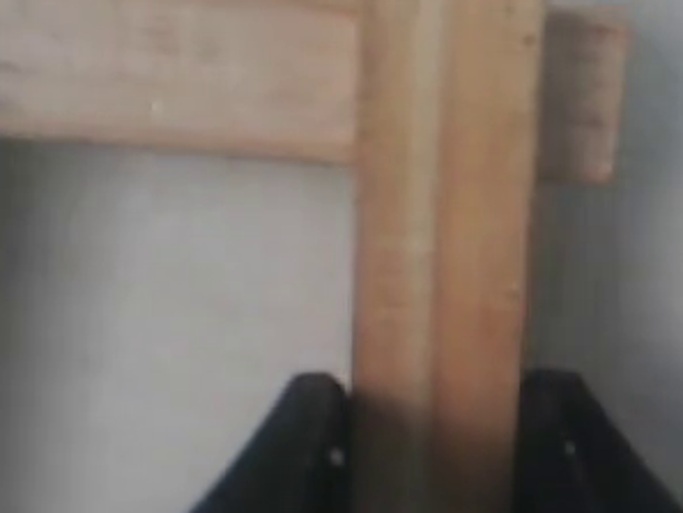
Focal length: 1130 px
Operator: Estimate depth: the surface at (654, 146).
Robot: about 137 mm
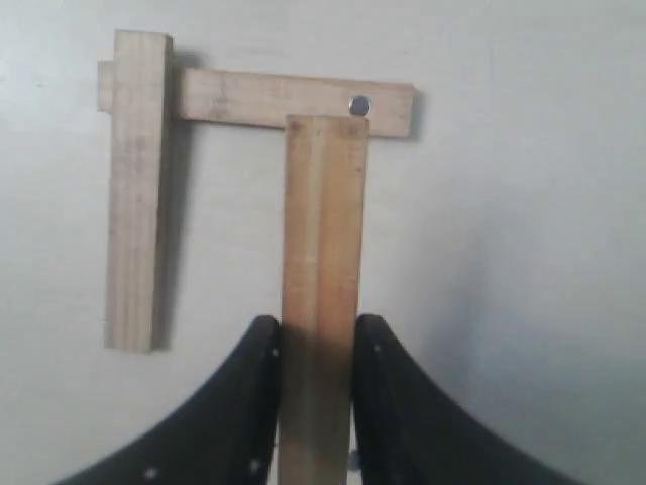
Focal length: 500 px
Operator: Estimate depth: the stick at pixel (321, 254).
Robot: about 99 mm
